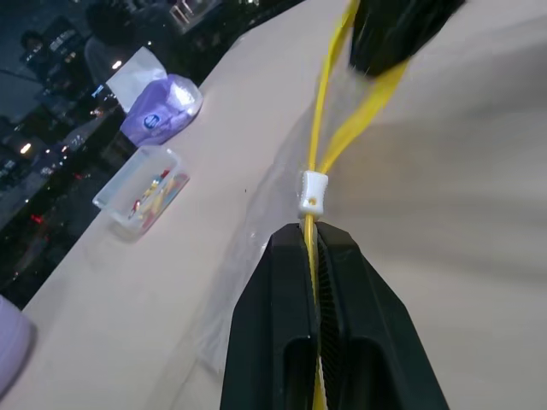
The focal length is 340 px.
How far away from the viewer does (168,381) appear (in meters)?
0.210

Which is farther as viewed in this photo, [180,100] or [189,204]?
[180,100]

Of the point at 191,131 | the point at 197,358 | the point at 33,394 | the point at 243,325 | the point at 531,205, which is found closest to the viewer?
the point at 243,325

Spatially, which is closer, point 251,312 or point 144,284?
point 251,312

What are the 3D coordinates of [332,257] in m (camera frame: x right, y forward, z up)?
(0.013, 0.076, -0.011)

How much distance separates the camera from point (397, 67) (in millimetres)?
122

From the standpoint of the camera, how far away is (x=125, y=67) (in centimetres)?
54.4

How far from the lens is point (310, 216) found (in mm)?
95

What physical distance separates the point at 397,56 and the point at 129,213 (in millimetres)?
381

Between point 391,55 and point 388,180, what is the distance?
3.96 inches

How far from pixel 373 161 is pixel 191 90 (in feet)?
1.395

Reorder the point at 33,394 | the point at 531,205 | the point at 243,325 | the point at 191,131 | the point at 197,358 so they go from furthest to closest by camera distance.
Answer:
the point at 191,131
the point at 33,394
the point at 197,358
the point at 531,205
the point at 243,325

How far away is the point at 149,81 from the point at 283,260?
1.794 ft

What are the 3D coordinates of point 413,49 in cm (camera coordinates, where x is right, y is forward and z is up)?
(4.8, 11.8, 5.6)

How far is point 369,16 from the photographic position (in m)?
0.111

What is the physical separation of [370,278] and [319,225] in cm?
2.7

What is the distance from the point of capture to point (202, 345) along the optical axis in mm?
211

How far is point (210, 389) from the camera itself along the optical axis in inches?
7.37

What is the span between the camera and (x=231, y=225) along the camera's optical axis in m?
0.277

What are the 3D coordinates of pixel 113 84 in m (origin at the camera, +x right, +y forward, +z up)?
(-0.268, 0.561, 0.206)

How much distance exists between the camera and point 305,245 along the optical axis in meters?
0.084

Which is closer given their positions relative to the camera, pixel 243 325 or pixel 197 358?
pixel 243 325

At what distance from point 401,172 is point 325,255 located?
5.74 inches
